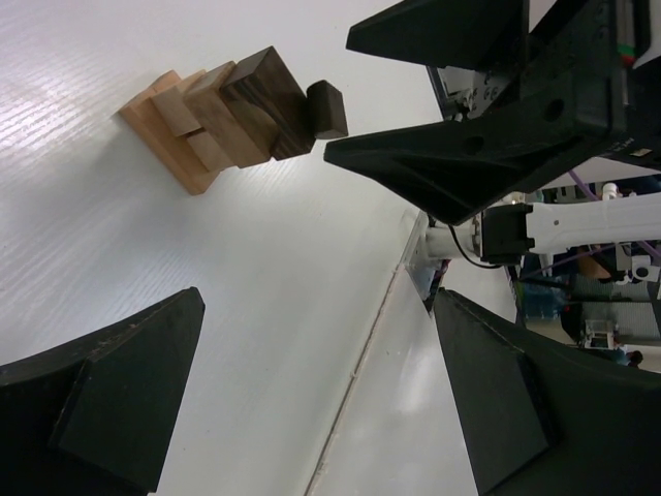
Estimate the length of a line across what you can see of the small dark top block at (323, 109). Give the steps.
Actual span ≈ 2.2 cm
Edges: (310, 112), (344, 107)
Span in the image = √((344 - 310)² + (112 - 107)²) = 34 px
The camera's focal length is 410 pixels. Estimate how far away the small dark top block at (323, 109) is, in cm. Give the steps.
Distance = focal length · actual span / span in the image = 410 · 2.2 / 34 = 26.5 cm
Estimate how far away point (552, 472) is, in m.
0.073
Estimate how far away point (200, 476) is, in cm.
29.4
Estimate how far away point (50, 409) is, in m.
0.071
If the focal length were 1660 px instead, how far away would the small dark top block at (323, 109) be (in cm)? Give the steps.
Distance = focal length · actual span / span in the image = 1660 · 2.2 / 34 = 107.4 cm
